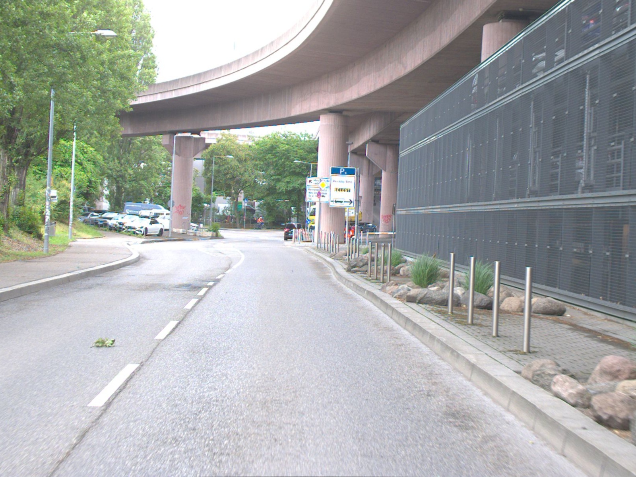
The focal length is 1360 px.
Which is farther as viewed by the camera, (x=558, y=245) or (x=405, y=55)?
(x=405, y=55)

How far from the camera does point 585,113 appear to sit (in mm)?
25819

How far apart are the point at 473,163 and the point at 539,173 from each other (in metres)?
11.0

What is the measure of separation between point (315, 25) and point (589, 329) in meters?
56.3

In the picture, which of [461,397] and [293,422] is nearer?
[293,422]

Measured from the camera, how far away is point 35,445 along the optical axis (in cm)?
896

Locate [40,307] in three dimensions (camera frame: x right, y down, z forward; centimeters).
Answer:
(-458, 114, 2239)

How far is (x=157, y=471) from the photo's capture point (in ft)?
26.5

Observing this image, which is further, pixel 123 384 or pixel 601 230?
pixel 601 230

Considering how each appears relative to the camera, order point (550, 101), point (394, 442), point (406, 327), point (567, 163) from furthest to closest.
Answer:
1. point (550, 101)
2. point (567, 163)
3. point (406, 327)
4. point (394, 442)

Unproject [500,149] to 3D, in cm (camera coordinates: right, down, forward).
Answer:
(484, -235, 3630)

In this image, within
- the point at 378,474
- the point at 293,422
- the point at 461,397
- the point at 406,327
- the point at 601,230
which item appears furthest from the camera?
the point at 601,230

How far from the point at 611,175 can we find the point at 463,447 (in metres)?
15.2

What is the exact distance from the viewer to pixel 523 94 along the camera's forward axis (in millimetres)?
32779

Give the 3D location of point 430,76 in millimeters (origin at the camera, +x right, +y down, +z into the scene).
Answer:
(5461, -7801, 66071)

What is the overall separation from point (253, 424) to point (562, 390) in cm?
277

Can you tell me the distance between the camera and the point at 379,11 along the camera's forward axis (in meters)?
61.9

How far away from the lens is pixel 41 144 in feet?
210

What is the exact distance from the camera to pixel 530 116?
31.9m

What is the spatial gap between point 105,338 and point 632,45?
10510mm

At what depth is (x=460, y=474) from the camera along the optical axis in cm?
817

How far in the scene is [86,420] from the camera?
10.1m

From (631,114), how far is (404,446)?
14.3 metres
